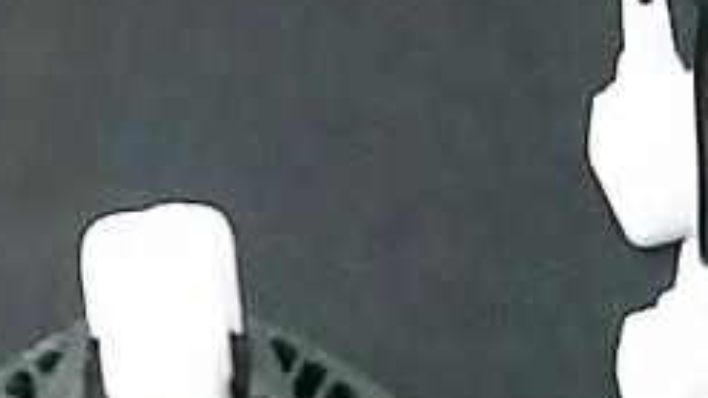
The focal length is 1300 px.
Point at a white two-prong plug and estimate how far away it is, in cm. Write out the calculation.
Pixel: (159, 282)
Edges: (101, 369), (232, 354)
Span in pixels = √((232 − 101)² + (369 − 354)²) = 132 px
Physical span ≈ 1.3 cm
Depth = focal length × physical span ÷ span in pixels = 1300 × 1.3 ÷ 132 = 12.8 cm
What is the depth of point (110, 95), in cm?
32.6
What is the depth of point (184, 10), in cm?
33.9
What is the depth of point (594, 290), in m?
0.265
